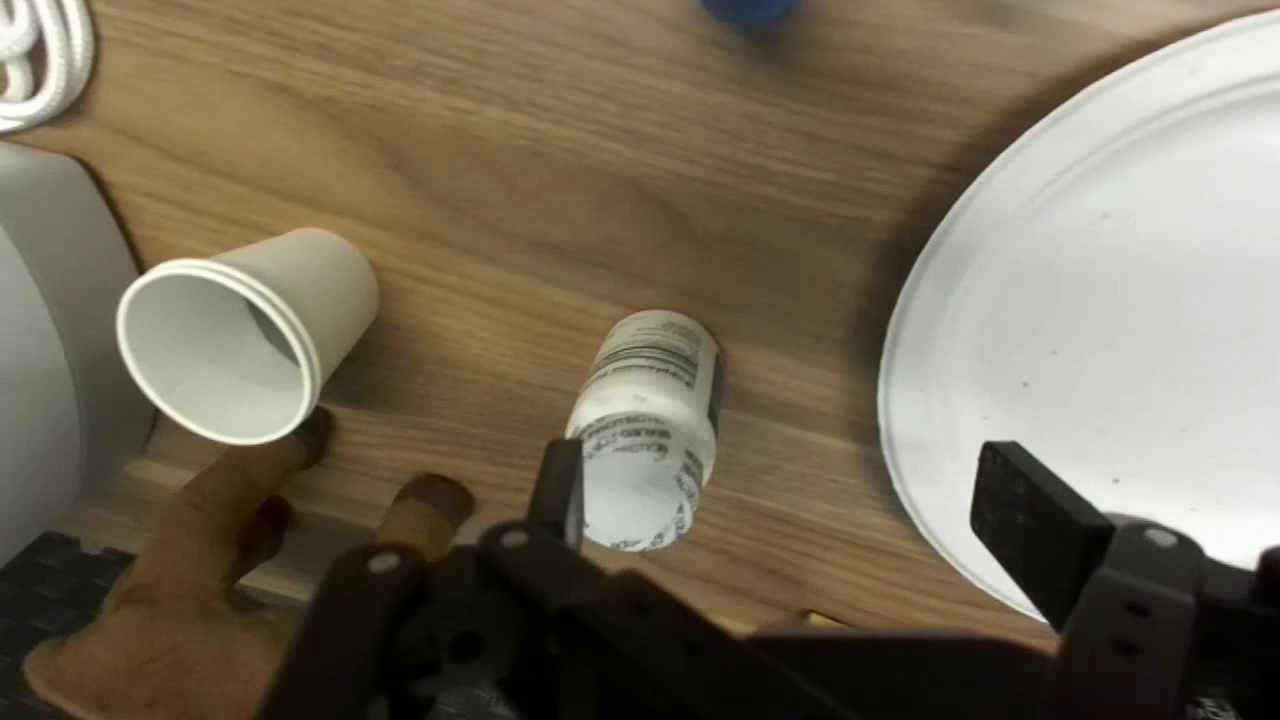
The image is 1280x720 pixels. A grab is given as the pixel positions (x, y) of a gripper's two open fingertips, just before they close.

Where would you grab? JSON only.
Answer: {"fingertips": [[183, 217], [351, 416]]}

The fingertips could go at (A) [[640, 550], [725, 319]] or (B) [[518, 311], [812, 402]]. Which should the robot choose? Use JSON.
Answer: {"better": "A", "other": "slips"}

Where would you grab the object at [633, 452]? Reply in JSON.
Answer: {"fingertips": [[541, 399], [750, 454]]}

